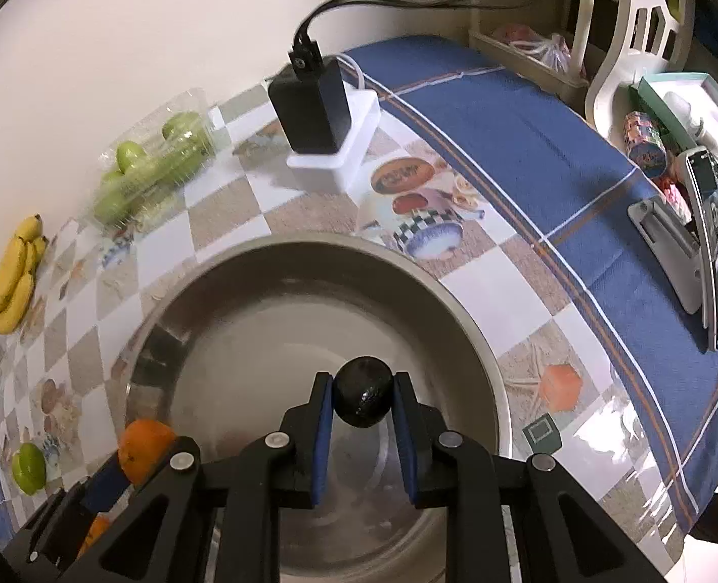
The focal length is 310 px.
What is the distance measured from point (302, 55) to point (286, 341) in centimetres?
18.3

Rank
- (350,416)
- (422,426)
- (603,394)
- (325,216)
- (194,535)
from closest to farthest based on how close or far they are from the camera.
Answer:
(194,535) < (422,426) < (350,416) < (603,394) < (325,216)

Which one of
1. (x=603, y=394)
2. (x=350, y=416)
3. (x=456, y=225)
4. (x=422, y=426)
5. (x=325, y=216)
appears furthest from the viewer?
(x=325, y=216)

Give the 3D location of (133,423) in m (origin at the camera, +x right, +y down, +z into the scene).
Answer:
(-0.118, 0.068, 0.119)

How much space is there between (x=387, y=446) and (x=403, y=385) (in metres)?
0.072

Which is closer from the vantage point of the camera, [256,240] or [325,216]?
[256,240]

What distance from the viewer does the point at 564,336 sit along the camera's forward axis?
0.165 meters

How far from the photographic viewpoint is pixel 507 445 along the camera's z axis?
120 mm

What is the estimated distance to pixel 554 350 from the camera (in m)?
0.163

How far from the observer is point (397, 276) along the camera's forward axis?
16.9 cm

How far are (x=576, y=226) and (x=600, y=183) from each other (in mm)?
75

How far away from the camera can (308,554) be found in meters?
0.133

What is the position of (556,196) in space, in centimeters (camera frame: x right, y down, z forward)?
(16.2, -8.0, 21.0)

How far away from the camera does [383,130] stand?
26.6cm

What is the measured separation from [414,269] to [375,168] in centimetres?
12.3

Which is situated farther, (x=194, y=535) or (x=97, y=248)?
(x=97, y=248)

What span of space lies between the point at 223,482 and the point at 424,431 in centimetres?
5.7

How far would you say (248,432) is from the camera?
0.170 m

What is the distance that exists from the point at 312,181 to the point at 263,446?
0.670 feet

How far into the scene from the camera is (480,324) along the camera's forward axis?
17.8 cm

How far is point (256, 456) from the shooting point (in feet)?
0.223

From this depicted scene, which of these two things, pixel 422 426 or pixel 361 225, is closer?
pixel 422 426

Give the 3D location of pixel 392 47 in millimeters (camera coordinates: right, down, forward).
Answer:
(49, -369, 359)
